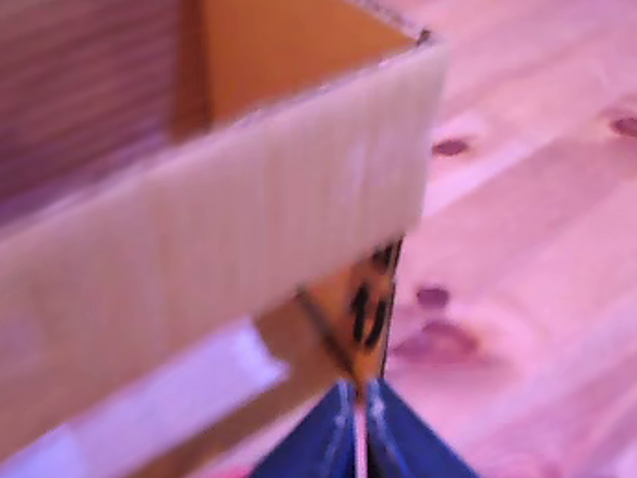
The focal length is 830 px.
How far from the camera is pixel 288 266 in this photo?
22.7 cm

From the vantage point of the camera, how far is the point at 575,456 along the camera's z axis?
320 mm

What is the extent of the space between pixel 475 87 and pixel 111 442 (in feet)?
0.95

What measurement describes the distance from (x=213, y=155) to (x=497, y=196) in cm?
26.3

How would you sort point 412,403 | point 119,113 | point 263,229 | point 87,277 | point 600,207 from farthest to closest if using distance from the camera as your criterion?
point 600,207 > point 412,403 > point 119,113 > point 263,229 > point 87,277

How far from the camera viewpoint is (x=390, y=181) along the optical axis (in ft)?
0.76

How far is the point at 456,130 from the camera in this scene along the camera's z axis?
450 millimetres

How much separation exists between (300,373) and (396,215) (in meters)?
0.10

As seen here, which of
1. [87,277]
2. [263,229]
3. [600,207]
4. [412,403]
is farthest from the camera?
[600,207]

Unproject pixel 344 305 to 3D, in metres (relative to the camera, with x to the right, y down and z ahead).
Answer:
(0.010, 0.025, 0.310)

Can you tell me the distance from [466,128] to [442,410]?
0.584ft

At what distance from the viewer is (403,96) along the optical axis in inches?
8.26

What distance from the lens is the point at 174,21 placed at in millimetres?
275

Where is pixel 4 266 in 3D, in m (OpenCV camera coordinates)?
(-0.060, 0.005, 0.160)

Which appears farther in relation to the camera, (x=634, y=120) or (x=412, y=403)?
(x=634, y=120)

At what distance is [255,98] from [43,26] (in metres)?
0.07

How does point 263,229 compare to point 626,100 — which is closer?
point 263,229

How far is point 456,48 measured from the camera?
50.2cm

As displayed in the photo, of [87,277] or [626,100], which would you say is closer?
[87,277]

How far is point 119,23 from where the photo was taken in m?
0.26

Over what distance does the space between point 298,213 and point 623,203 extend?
255 millimetres

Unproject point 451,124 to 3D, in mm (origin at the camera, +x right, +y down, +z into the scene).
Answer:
(73, -63, 453)

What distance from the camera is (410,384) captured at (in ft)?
1.12
